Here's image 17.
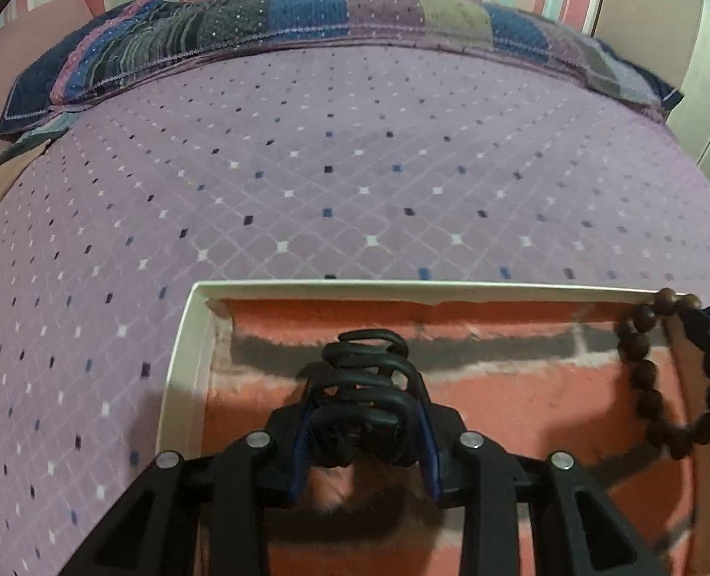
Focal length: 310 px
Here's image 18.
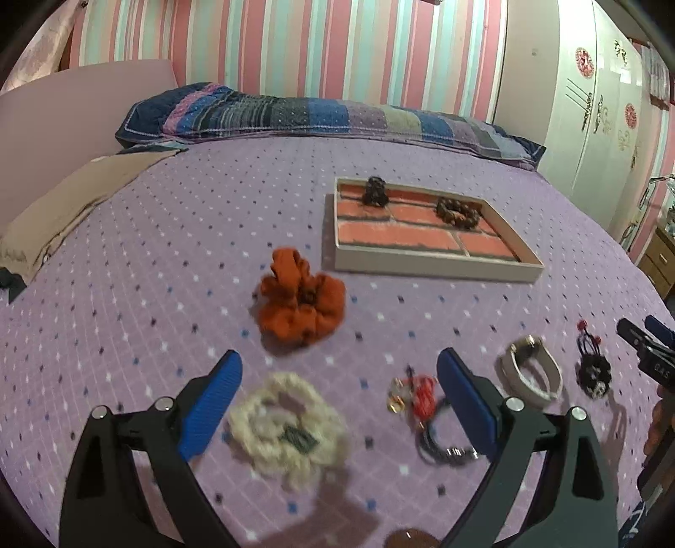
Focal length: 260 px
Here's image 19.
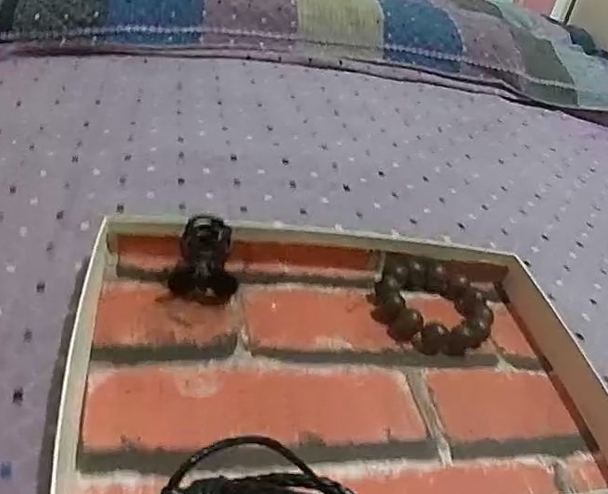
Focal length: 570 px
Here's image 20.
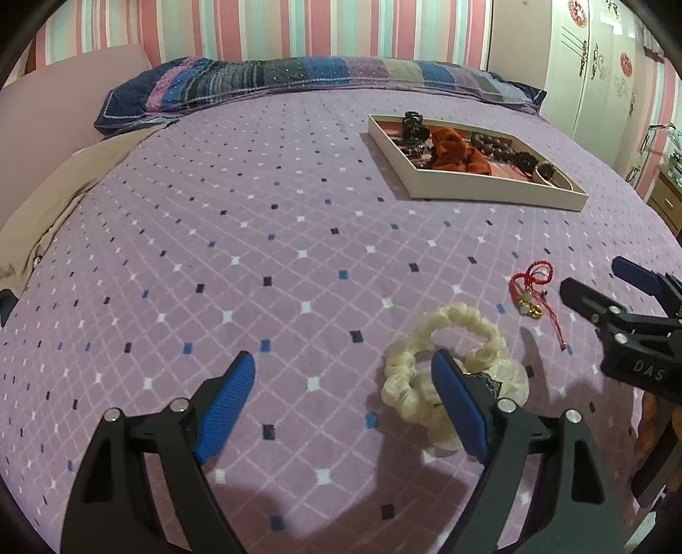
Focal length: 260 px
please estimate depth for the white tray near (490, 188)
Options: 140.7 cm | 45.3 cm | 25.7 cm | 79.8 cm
25.7 cm
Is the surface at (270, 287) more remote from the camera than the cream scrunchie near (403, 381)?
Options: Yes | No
Yes
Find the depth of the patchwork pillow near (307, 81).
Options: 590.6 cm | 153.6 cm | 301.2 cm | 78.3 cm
78.3 cm
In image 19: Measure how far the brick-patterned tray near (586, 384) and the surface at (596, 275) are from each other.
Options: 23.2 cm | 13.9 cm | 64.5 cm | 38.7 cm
23.2 cm
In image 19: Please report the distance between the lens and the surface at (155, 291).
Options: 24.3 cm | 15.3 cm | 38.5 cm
38.5 cm
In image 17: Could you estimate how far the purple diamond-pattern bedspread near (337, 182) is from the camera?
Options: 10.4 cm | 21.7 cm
21.7 cm
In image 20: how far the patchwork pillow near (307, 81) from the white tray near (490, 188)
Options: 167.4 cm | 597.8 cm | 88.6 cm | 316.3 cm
88.6 cm
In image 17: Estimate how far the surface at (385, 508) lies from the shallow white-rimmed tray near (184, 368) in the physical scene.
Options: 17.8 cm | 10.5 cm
10.5 cm
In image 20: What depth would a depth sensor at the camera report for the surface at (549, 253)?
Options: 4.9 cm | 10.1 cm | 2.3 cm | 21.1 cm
21.1 cm
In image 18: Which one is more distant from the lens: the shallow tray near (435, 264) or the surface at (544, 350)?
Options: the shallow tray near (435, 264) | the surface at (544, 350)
the shallow tray near (435, 264)
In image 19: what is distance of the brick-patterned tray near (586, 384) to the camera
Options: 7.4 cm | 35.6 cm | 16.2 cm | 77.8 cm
35.6 cm
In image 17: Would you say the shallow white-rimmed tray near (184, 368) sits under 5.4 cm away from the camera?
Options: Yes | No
No
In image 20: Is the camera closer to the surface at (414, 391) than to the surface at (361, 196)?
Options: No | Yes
Yes
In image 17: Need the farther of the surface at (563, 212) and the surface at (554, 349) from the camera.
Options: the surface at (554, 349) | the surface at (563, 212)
the surface at (563, 212)
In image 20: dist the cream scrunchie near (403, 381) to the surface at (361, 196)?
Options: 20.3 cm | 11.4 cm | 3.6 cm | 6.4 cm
20.3 cm
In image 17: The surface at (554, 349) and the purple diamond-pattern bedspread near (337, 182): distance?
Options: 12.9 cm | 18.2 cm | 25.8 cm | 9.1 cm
18.2 cm
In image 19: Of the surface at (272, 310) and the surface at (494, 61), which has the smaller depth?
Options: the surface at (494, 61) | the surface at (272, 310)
the surface at (272, 310)
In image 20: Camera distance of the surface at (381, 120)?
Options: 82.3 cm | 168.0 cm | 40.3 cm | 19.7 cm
40.3 cm
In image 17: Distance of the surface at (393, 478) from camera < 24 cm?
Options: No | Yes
Yes
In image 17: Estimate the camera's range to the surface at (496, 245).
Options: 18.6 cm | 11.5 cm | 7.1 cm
18.6 cm
